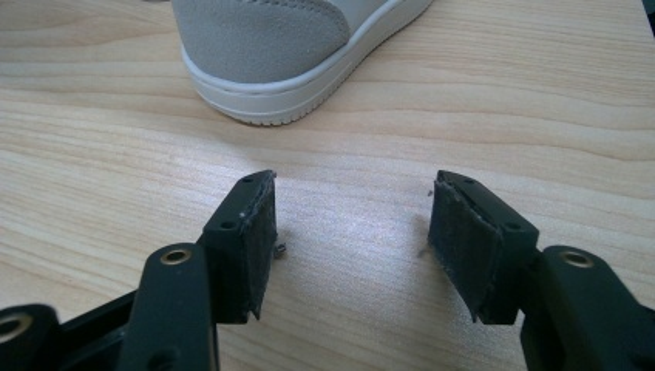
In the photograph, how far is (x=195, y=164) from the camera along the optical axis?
125 millimetres

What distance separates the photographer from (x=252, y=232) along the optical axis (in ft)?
0.235

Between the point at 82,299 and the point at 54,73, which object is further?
the point at 54,73

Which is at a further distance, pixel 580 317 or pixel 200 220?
pixel 200 220

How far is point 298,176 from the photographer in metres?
0.122

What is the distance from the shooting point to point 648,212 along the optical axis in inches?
4.44

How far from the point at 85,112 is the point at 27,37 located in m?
0.068

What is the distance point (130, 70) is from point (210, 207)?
3.38 inches

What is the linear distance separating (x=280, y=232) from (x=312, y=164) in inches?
1.12

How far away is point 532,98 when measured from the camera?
5.45 inches

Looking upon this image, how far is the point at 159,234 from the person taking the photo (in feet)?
0.367

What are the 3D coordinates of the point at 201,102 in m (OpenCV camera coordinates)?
(-0.053, -0.035, 0.141)

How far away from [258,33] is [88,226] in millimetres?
86

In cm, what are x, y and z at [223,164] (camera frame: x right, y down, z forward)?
(-3.9, -0.8, 12.5)

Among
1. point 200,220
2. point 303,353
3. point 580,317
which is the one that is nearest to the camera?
point 580,317

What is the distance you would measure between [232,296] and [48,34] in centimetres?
18.2

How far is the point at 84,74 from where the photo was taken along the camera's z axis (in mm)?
151

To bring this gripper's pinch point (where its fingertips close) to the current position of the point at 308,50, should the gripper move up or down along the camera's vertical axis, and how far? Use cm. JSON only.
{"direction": "up", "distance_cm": 5.1}

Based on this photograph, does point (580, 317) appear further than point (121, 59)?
No

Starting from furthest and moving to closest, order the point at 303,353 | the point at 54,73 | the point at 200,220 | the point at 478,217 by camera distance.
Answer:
the point at 54,73 > the point at 200,220 > the point at 303,353 > the point at 478,217

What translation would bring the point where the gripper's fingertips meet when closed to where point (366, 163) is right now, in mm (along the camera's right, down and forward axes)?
(6, -15, 12)

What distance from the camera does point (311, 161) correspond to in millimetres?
125

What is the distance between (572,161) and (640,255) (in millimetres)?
37

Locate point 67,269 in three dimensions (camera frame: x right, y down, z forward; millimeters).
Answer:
(-83, 27, 107)

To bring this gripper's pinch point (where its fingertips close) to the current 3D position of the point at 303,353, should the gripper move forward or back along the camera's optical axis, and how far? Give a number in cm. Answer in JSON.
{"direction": "back", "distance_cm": 1.9}

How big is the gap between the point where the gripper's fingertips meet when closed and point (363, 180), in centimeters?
1.3

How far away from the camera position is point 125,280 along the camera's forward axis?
0.343 ft
